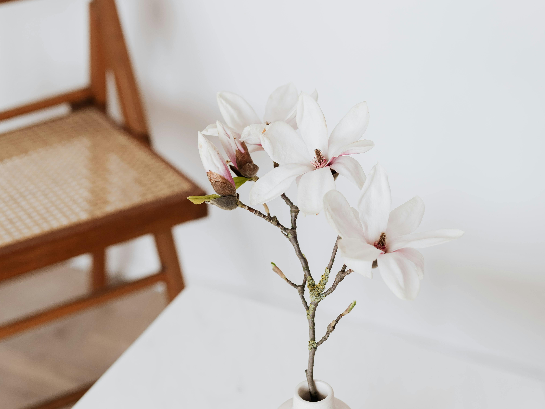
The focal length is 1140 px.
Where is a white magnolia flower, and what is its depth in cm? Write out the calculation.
Pixel: (384, 234)
Edge pixels: (337, 190), (422, 276)
Size in the image = sqrt((422 - 337)^2 + (276 - 190)^2) = 121 px
True size: about 9.9 cm
Distance from the camera = focal length * true size / size in the image = 1140 * 9.9 / 121 = 93.3 cm
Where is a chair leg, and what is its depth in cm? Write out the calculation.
Pixel: (169, 263)
Edge pixels: (163, 231), (176, 296)
Size in the image = sqrt((176 - 163)^2 + (296 - 231)^2) = 66 px
True size: about 9.5 cm
Distance from the camera = focal length * true size / size in the image = 1140 * 9.5 / 66 = 164.1 cm
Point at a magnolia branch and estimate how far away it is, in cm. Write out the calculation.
Pixel: (306, 282)
Edge pixels: (282, 193), (318, 397)
Size in the image = sqrt((318 - 282)^2 + (397 - 193)^2) = 207 px
True size: about 17.8 cm
Distance from the camera = focal length * true size / size in the image = 1140 * 17.8 / 207 = 98.0 cm
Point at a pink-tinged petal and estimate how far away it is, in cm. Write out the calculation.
Pixel: (375, 204)
Edge pixels: (372, 243), (378, 164)
Size in the image = sqrt((378 - 372)^2 + (243 - 164)^2) = 79 px
True size: about 6.5 cm
Distance from the camera = focal length * true size / size in the image = 1140 * 6.5 / 79 = 93.8 cm
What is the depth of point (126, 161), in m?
1.647
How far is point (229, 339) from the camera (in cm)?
130.6
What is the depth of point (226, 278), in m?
2.011
